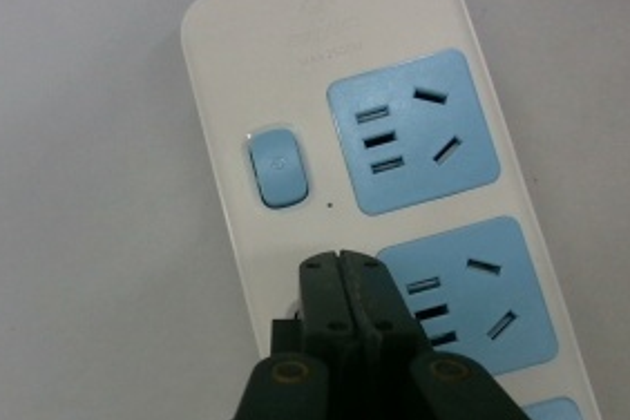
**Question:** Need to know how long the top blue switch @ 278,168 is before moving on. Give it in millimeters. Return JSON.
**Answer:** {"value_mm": 19}

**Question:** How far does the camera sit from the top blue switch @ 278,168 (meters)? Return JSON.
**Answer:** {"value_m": 0.117}

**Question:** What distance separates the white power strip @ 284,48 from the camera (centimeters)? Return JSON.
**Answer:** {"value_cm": 12.2}

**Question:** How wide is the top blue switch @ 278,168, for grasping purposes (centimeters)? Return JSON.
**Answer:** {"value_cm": 1.1}

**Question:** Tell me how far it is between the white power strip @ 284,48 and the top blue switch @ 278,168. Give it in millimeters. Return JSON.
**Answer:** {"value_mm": 32}

